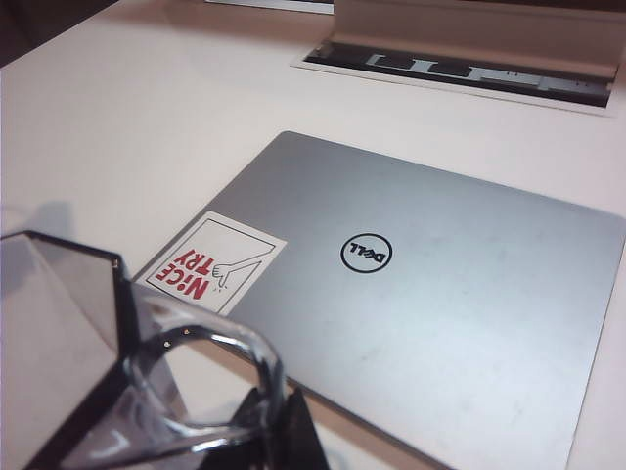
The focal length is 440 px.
Tell me: the point at (443,300) or the point at (570,179), which is nearer the camera? Answer: Out of the point at (443,300) and the point at (570,179), closest to the camera is the point at (443,300).
